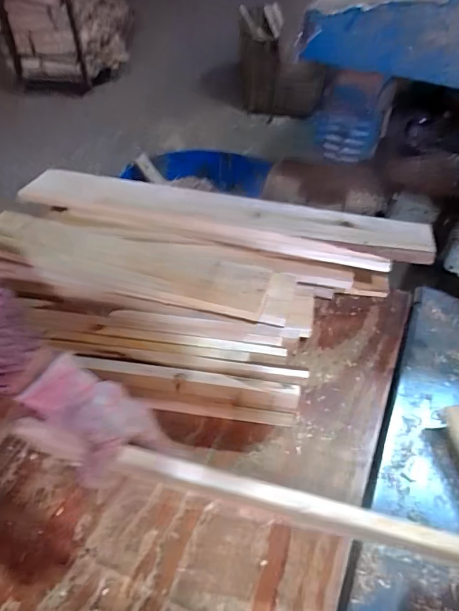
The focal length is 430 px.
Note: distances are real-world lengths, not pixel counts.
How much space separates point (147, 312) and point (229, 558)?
30.0cm

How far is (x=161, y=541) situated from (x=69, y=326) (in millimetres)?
274

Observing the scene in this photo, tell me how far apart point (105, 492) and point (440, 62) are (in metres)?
0.649

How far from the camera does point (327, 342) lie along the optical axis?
63.6 centimetres

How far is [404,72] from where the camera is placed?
0.573 meters

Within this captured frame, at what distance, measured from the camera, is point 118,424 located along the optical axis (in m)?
0.385

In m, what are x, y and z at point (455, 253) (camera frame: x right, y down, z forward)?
(0.372, -0.086, 0.713)

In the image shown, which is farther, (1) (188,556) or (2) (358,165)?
(2) (358,165)

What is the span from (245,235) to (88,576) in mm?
450

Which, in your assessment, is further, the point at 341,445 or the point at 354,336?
the point at 354,336

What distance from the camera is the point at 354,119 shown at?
0.710 m

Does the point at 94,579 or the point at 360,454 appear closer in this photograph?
the point at 94,579

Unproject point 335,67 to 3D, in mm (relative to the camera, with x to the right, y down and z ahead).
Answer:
(157, -351, 637)

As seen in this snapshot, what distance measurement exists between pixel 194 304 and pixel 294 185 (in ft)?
2.080

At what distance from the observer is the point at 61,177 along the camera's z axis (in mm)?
711

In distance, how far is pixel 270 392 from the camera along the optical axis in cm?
48.9

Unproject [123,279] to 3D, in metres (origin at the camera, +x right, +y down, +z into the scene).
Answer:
(-0.135, -0.034, 0.554)

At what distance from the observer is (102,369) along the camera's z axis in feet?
1.645

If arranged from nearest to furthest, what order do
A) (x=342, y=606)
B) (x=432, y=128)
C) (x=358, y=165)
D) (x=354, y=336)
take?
(x=342, y=606)
(x=354, y=336)
(x=432, y=128)
(x=358, y=165)

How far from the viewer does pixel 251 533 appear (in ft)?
1.491

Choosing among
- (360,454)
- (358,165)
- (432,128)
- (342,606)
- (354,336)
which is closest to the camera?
(342,606)

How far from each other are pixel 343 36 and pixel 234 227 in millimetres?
294

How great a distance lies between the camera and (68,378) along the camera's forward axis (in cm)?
39.1
